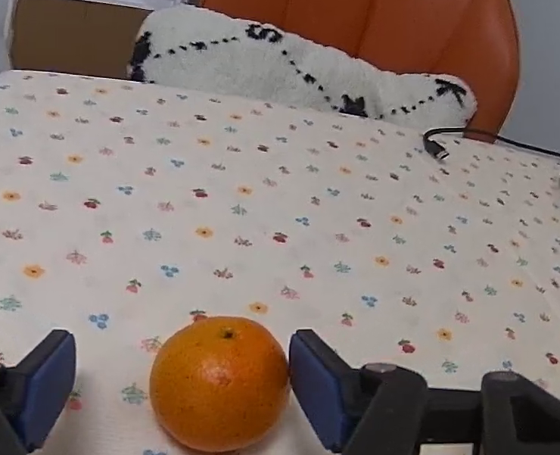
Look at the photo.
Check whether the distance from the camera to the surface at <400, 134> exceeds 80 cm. No
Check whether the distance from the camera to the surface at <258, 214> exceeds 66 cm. No
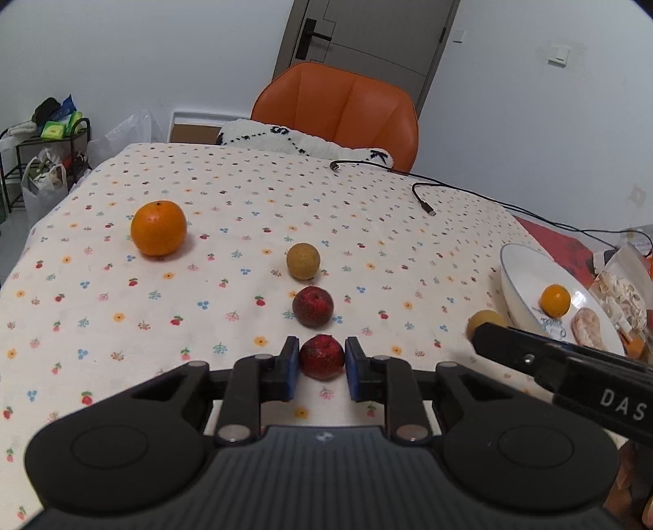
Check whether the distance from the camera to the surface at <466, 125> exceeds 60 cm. Yes
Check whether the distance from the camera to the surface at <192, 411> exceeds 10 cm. No
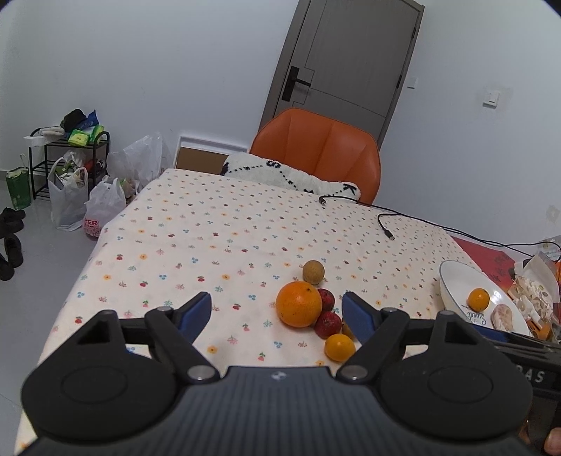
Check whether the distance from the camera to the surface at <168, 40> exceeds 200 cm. No
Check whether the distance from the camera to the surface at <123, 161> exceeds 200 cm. No
